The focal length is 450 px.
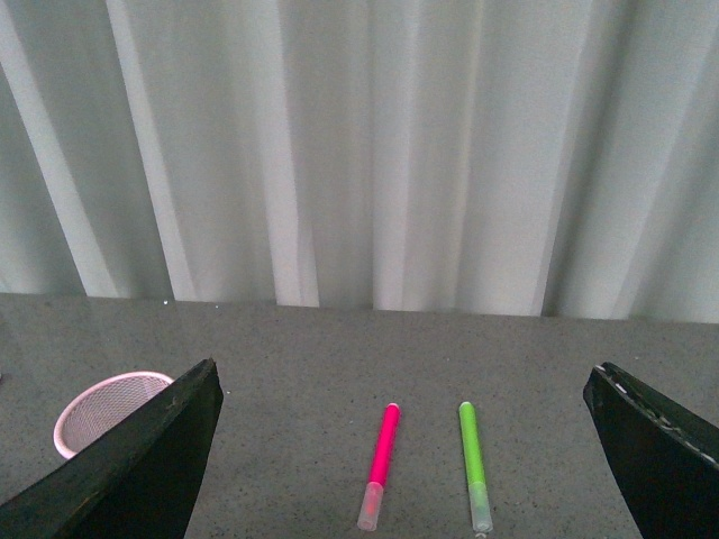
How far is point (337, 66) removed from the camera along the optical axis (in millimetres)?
508

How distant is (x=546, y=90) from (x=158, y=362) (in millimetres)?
548

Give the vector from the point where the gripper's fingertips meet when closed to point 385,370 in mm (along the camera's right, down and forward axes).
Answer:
(23, 90, 429)

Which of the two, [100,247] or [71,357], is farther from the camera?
[100,247]

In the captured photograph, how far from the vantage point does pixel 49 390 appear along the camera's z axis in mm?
507

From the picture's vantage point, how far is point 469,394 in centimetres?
49.3

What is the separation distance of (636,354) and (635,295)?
106mm

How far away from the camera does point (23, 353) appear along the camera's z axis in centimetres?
56.5

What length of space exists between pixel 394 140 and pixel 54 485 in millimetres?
504

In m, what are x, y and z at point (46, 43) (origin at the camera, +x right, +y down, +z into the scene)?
(-0.355, -0.263, 0.503)

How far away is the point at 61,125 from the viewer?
0.544 m

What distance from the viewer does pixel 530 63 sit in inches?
18.72

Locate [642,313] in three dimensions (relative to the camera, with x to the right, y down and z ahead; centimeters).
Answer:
(41.1, 5.6, 64.5)

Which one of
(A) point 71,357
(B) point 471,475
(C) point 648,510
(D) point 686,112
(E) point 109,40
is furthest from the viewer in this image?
(A) point 71,357

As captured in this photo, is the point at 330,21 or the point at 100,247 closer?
the point at 330,21

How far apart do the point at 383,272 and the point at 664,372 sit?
0.360 meters

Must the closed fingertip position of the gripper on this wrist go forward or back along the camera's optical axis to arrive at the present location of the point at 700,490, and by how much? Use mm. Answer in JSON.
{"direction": "back", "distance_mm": 30}

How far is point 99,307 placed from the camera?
0.653 meters

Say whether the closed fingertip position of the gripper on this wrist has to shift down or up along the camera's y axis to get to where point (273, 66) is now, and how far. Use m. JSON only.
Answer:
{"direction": "up", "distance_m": 0.247}

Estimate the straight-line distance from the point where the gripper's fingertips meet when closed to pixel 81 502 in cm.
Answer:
6.1

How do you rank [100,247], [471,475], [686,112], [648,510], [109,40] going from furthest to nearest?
[100,247]
[109,40]
[686,112]
[471,475]
[648,510]

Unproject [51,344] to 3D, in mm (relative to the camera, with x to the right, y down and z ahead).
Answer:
(-403, 90, 579)

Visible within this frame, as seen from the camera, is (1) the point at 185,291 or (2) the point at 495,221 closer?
(2) the point at 495,221

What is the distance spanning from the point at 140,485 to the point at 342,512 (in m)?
0.349

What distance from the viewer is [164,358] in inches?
21.72

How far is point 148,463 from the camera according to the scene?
7.2cm

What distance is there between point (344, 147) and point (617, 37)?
0.320 meters
